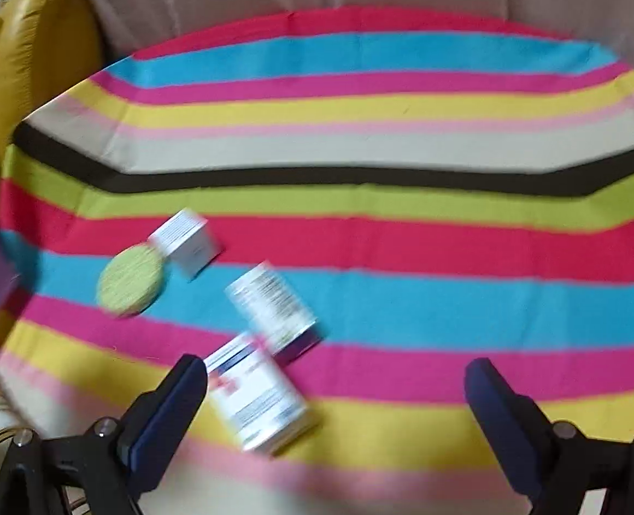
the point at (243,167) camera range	0.395 m.
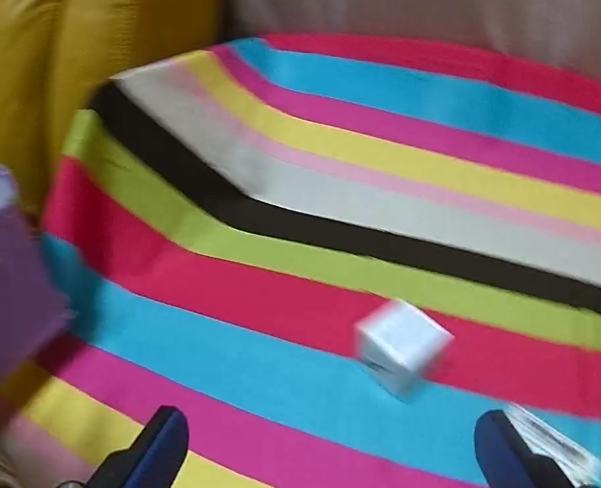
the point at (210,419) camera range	0.245 m.
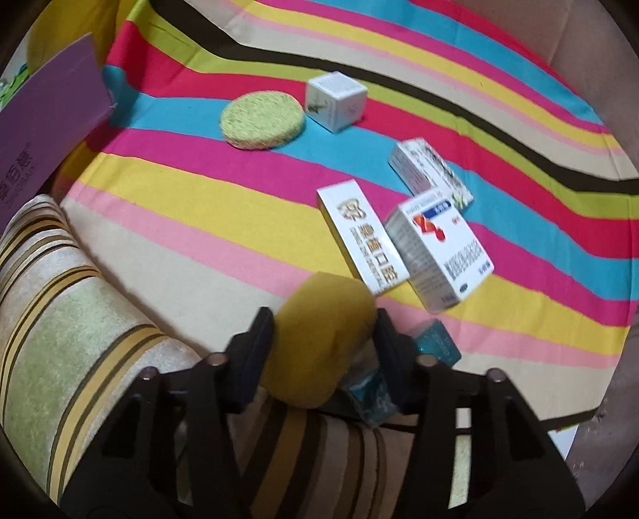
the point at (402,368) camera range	0.075 m.
